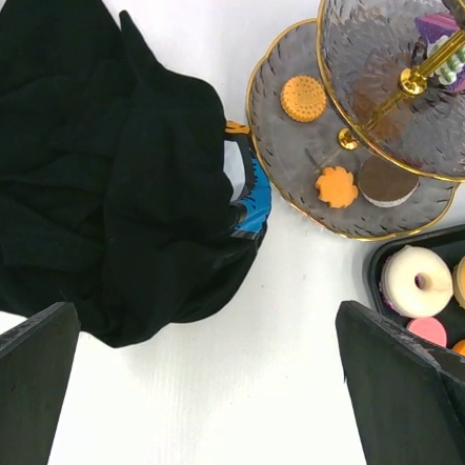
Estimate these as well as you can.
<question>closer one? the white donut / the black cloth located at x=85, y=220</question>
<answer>the black cloth</answer>
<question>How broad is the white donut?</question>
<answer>6.9 centimeters</answer>
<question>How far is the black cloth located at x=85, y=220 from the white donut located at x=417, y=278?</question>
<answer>31.9 centimeters</answer>
